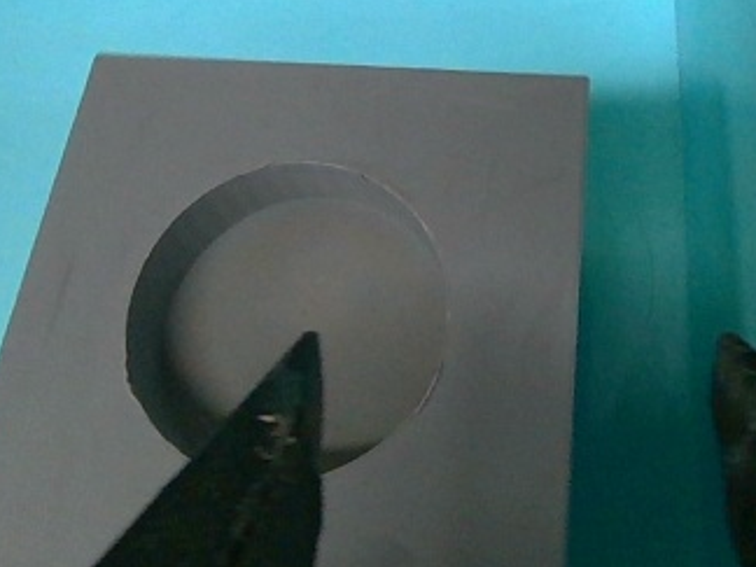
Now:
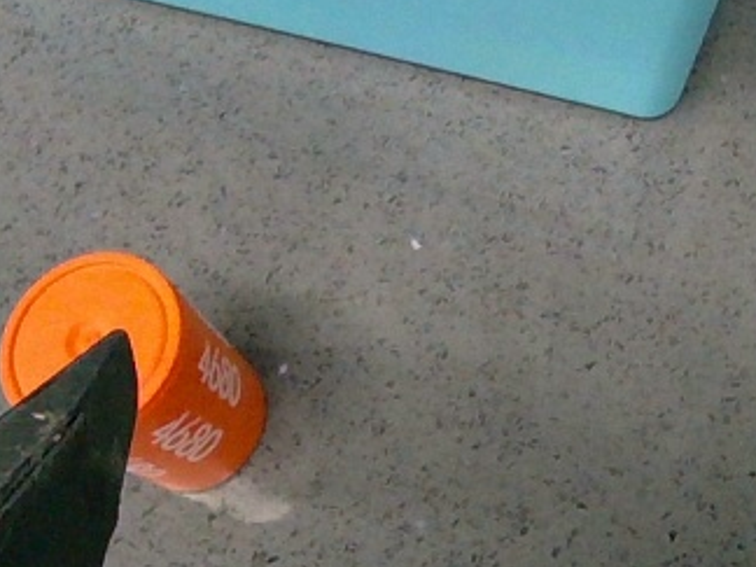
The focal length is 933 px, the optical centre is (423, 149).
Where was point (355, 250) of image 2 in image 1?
out of view
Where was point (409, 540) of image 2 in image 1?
out of view
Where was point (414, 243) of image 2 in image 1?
out of view
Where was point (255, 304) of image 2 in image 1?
out of view
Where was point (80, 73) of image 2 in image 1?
out of view
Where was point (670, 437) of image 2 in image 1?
out of view
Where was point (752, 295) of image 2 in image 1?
out of view
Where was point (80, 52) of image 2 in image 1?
out of view
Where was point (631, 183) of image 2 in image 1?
out of view
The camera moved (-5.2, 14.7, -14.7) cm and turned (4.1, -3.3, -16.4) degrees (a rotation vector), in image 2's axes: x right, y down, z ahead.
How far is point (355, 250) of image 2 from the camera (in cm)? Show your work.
Match in image 1: out of view, so can't triangulate
Depth ≈ 30.8 cm
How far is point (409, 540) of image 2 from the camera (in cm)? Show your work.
Match in image 1: out of view, so can't triangulate
Depth ≈ 26.3 cm
